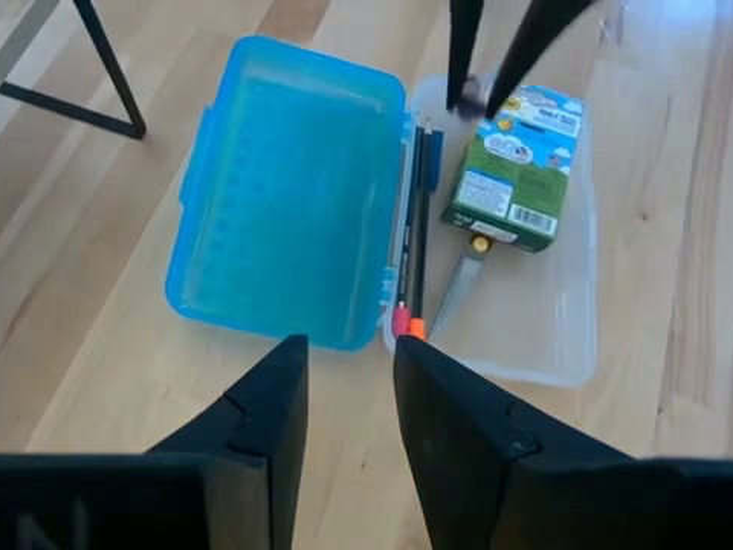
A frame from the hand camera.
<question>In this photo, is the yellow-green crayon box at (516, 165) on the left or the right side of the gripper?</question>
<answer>Right</answer>
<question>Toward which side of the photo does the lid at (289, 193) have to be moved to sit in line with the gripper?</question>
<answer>Right</answer>
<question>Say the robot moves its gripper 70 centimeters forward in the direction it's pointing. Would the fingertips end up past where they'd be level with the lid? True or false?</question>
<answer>True</answer>
